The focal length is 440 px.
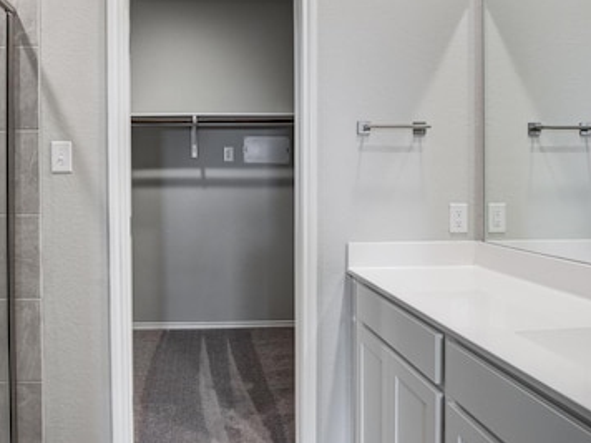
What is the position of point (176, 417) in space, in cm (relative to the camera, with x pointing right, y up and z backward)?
(-63, -100, -231)

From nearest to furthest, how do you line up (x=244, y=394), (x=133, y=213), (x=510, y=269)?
(x=510, y=269) < (x=244, y=394) < (x=133, y=213)

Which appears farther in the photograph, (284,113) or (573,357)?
(284,113)

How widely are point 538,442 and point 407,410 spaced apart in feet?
1.79

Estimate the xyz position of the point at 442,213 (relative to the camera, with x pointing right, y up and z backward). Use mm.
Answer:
(583, 47, -1998)

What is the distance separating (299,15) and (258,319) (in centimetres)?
255

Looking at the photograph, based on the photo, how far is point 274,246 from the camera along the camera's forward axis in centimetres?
366

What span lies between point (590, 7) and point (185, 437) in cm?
229

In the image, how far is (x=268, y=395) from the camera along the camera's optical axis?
263cm

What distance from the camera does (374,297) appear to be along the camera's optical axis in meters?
1.69

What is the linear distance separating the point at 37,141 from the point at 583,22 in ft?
6.31

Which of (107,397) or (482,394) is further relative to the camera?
(107,397)

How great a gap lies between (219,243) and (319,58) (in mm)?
2077

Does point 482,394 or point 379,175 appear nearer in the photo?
point 482,394

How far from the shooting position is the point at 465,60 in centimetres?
194

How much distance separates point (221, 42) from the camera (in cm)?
327

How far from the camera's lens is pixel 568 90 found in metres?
1.58

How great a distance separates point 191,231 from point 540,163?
8.05 ft

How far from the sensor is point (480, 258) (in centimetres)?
202

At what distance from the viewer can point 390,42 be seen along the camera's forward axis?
73.0 inches

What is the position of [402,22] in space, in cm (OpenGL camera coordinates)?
(42, 82, -186)

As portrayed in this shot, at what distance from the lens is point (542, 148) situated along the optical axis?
5.59 feet

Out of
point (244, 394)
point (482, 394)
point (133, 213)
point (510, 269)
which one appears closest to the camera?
point (482, 394)
